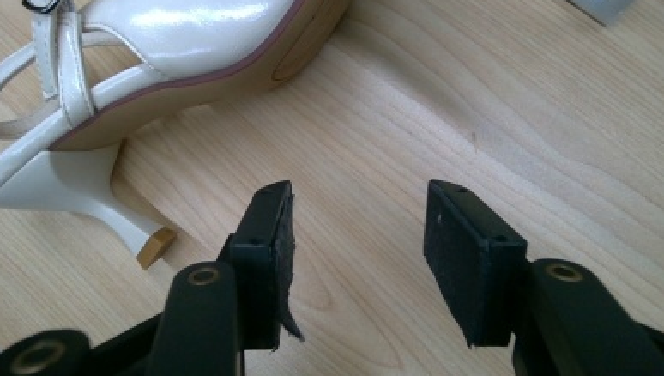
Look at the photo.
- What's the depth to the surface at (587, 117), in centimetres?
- 17.5 centimetres.
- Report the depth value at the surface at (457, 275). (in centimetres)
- 8.5 centimetres.
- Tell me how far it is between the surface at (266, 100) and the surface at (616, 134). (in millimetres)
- 166 millimetres.
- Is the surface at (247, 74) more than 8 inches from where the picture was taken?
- No.
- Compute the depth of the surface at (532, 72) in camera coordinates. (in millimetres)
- 179 millimetres.
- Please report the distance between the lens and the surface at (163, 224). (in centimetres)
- 17.6 centimetres.
